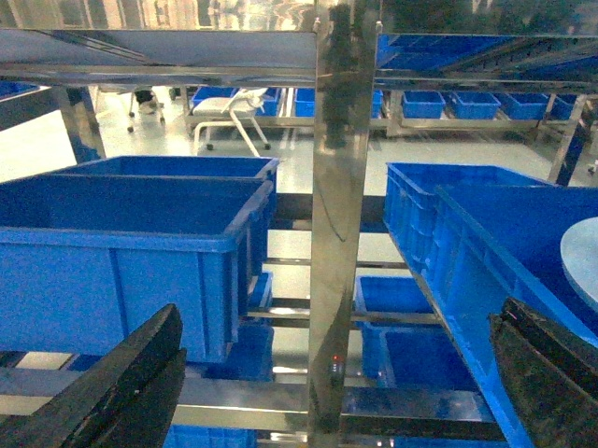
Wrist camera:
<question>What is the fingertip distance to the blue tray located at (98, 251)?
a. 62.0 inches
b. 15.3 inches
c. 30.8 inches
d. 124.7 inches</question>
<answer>b</answer>
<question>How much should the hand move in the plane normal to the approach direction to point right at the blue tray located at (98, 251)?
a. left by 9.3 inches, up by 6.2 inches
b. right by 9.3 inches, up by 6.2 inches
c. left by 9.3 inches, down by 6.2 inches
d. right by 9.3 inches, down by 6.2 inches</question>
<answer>c</answer>
